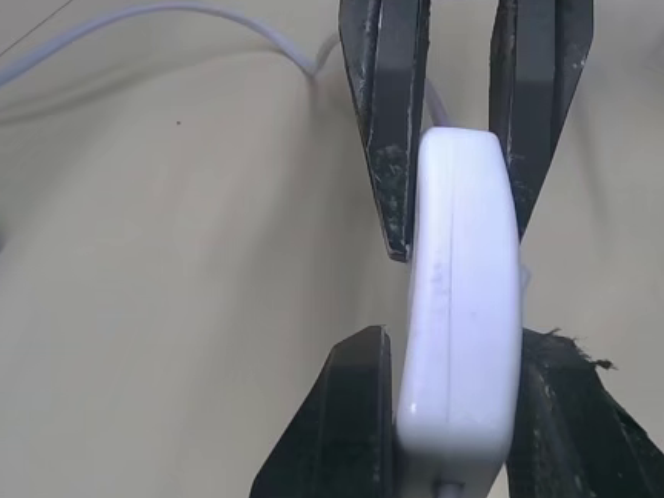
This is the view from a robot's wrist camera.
Prompt: Which one is more distant from the lens: the spot at pixel x=62, y=175 or the spot at pixel x=492, y=329?
Response: spot at pixel x=62, y=175

Prompt: Work out how far the spot at pixel x=228, y=289 is from the camera's viewpoint. Answer in centimetres. Number only.
Response: 20.5

Prompt: What's the depth to the spot at pixel x=629, y=172 in centimetres? Number only.
Response: 23.3

Prompt: depth of the spot at pixel x=380, y=372
Answer in centimetres. Number only.
Response: 7.6

Prompt: Estimate how far from the lens the spot at pixel x=483, y=306 is. Answer in centimetres. Number only.
Response: 7.3

